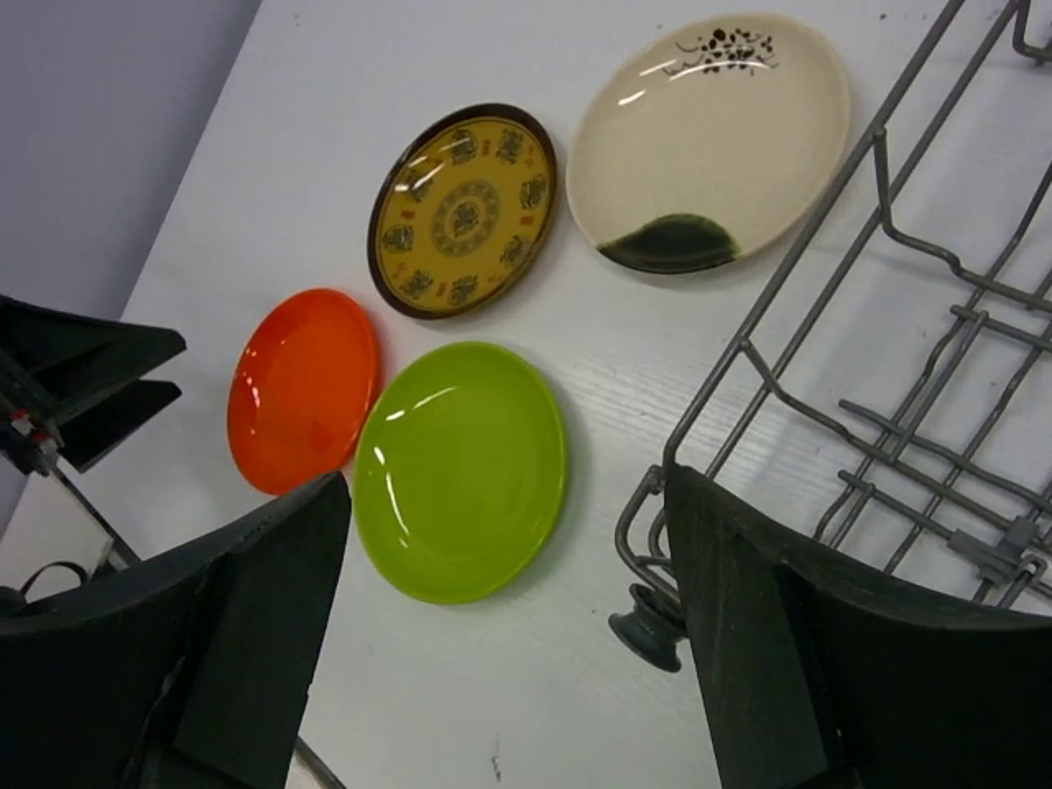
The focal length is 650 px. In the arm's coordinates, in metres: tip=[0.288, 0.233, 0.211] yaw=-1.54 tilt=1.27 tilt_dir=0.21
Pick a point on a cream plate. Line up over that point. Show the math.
Cream plate: at (714, 138)
Spot straight below the gripper: (722, 557)
Offset right in the image ~ 0.024 m
Offset up in the image ~ 0.216 m
Image right, in the arm's axes = (cos(yaw), sin(yaw)) = (cos(-1.54), sin(-1.54)) = (0.031, -1.000)
Image up, in the arm's axes = (-sin(yaw), cos(yaw)) = (1.000, 0.031)
Move = offset right * image right + offset up * image up = 0.024 * (0.031, -1.000) + 0.216 * (1.000, 0.031) = (0.217, -0.017) m
New position = tip + move = (0.288, 0.233) + (0.217, -0.017) = (0.505, 0.216) m
Length of the move = sqrt(0.217**2 + (-0.017)**2) = 0.218 m
Lined up before the move (within 0.02 m)? 0.218 >= 0.02, so no
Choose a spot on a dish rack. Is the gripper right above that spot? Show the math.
Dish rack: at (1010, 562)
Spot straight below the gripper: (722, 557)
Offset right in the image ~ 0.108 m
Offset up in the image ~ -0.009 m
Image right, in the arm's axes = (cos(yaw), sin(yaw)) = (cos(-1.54), sin(-1.54)) = (0.031, -1.000)
Image up, in the arm's axes = (-sin(yaw), cos(yaw)) = (1.000, 0.031)
Move = offset right * image right + offset up * image up = 0.108 * (0.031, -1.000) + (-0.009) * (1.000, 0.031) = (-0.006, -0.108) m
New position = tip + move = (0.288, 0.233) + (-0.006, -0.108) = (0.282, 0.125) m
Length of the move = sqrt((-0.006)**2 + (-0.108)**2) = 0.108 m
Lined up (within 0.02 m)? 0.108 >= 0.02, so no
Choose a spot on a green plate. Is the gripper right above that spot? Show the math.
Green plate: at (462, 447)
Spot straight below the gripper: (722, 557)
Offset right in the image ~ -0.143 m
Offset up in the image ~ 0.071 m
Image right, in the arm's axes = (cos(yaw), sin(yaw)) = (cos(-1.54), sin(-1.54)) = (0.031, -1.000)
Image up, in the arm's axes = (-sin(yaw), cos(yaw)) = (1.000, 0.031)
Move = offset right * image right + offset up * image up = -0.143 * (0.031, -1.000) + 0.071 * (1.000, 0.031) = (0.067, 0.145) m
New position = tip + move = (0.288, 0.233) + (0.067, 0.145) = (0.355, 0.378) m
Length of the move = sqrt(0.067**2 + 0.145**2) = 0.160 m
Lined up (within 0.02 m)? 0.160 >= 0.02, so no
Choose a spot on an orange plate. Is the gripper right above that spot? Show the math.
Orange plate: at (308, 369)
Spot straight below the gripper: (722, 557)
Offset right in the image ~ -0.281 m
Offset up in the image ~ 0.150 m
Image right, in the arm's axes = (cos(yaw), sin(yaw)) = (cos(-1.54), sin(-1.54)) = (0.031, -1.000)
Image up, in the arm's axes = (-sin(yaw), cos(yaw)) = (1.000, 0.031)
Move = offset right * image right + offset up * image up = -0.281 * (0.031, -1.000) + 0.150 * (1.000, 0.031) = (0.141, 0.286) m
New position = tip + move = (0.288, 0.233) + (0.141, 0.286) = (0.429, 0.519) m
Length of the move = sqrt(0.141**2 + 0.286**2) = 0.319 m
Lined up (within 0.02 m)? 0.319 >= 0.02, so no
